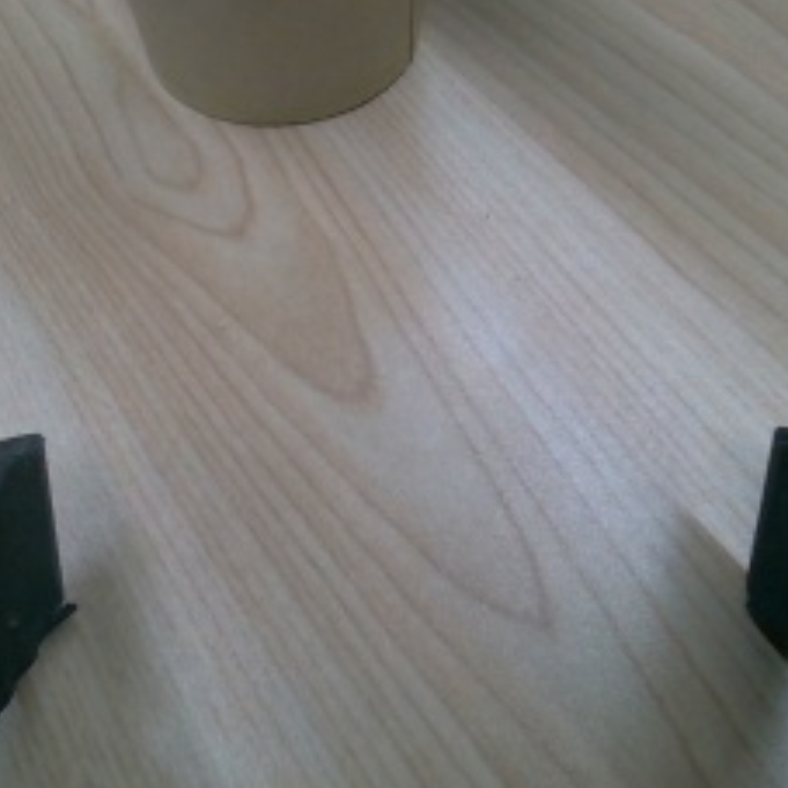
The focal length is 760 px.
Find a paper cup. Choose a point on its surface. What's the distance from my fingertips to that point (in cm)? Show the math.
Where the fingertips would meet: at (398, 449), depth ≈ 11.2 cm
Paper cup: at (272, 57), depth ≈ 12.3 cm
Ahead = object depth − fingertip depth = 12.3 − 11.2 = 1.1 cm
Right of the fingertips ≈ -2.0 cm
Down from the fingertips ≈ -6.4 cm
Distance = √(ahead² + right² + down²) = √(1.1² + (-2.0)² + (-6.4)²) = 6.8 cm
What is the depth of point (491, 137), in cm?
13.5
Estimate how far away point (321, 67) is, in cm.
12.7
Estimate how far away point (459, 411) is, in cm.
10.9
